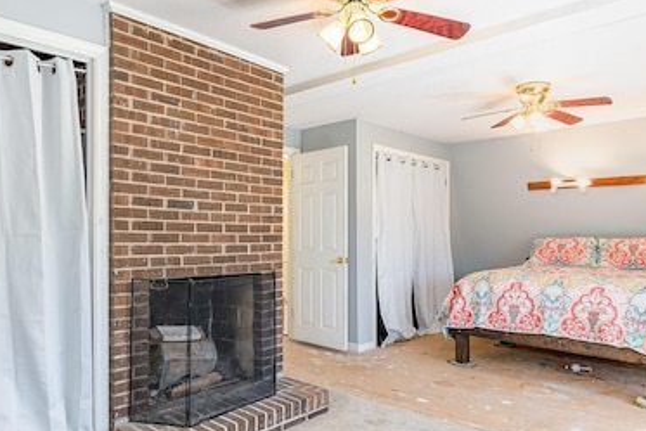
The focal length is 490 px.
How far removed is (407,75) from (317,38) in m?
0.84

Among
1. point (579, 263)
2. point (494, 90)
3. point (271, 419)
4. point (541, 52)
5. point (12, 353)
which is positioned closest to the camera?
point (12, 353)

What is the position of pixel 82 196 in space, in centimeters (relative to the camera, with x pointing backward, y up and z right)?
(-239, 9, -120)

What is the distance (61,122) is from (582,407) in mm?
3536

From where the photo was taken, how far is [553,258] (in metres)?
5.21

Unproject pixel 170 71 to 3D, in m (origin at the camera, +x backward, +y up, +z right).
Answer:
(-2.83, 0.81, -0.88)

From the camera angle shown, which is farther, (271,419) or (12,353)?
(271,419)

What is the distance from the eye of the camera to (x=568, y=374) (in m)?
3.90

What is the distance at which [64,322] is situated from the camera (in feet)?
7.75

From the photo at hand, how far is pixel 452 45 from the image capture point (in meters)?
3.18

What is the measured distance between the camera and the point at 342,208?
15.8 feet

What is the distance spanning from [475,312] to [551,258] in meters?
1.63

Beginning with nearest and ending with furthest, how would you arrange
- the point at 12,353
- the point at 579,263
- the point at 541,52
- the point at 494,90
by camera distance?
the point at 12,353 < the point at 541,52 < the point at 494,90 < the point at 579,263

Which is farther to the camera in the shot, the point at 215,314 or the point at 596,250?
the point at 596,250

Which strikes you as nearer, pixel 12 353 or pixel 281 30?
pixel 12 353

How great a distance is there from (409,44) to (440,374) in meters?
2.52

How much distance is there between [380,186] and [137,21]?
9.67ft

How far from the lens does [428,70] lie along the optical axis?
3521 mm

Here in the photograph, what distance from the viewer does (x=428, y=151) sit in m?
5.93

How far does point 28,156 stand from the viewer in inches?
89.9

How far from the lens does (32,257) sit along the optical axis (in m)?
2.24

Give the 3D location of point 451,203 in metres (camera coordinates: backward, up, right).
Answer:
(-6.32, 0.13, 1.63)

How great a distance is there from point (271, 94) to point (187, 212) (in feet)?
3.58
